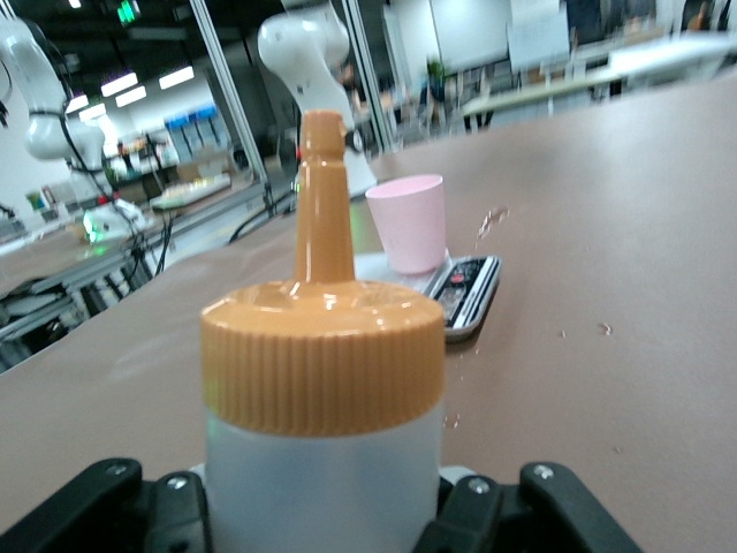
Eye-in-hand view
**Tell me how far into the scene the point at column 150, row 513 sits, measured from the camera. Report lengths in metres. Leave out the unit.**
0.098

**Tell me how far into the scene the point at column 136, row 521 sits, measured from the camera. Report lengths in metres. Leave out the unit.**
0.096

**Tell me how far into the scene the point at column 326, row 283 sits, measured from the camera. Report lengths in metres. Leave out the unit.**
0.096

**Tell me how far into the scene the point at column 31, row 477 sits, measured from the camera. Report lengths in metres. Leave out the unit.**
0.365

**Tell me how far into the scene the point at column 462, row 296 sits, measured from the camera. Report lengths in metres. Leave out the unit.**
0.402

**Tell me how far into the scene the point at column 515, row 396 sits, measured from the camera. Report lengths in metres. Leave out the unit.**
0.299

